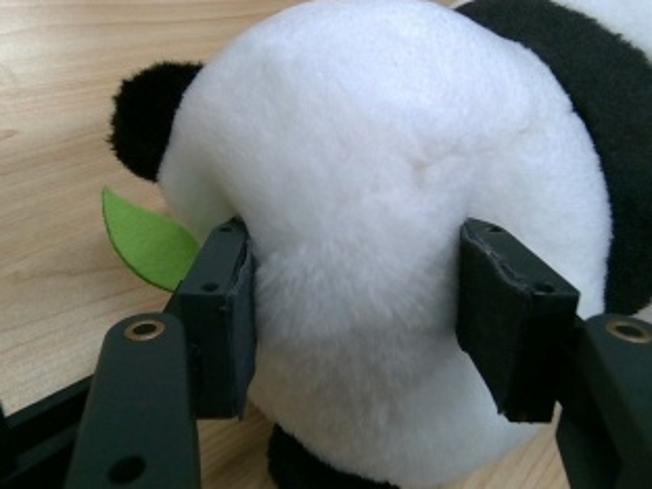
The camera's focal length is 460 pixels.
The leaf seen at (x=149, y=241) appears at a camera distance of fifteen centimetres.
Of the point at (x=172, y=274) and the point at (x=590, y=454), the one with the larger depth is the point at (x=172, y=274).
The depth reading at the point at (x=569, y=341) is seven centimetres.
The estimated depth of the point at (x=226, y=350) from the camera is eight centimetres.
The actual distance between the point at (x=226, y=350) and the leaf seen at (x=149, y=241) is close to nine centimetres.
